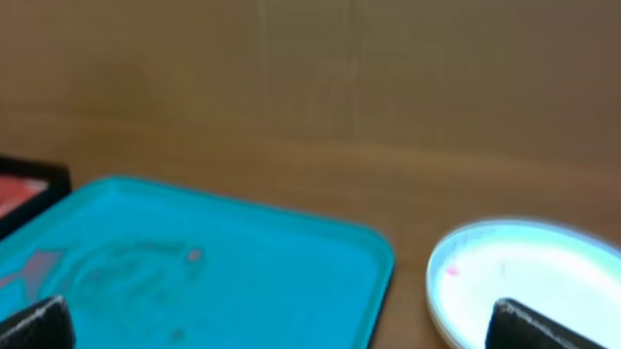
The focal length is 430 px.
(1) How far back from the lens is the plates in centimeters? Number only. Not visible? Then just say not visible.
Solution: 40.3
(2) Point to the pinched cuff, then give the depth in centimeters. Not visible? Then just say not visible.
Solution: not visible
(3) From where this photo was taken, how far away is the spot at pixel <383, 325> in centimeters? Number only.
Solution: 38.1
(4) Need depth of the tray at <257, 284> from the camera. I need it in centimeters. Number only. Not visible? Then just say not visible.
Solution: 42.1
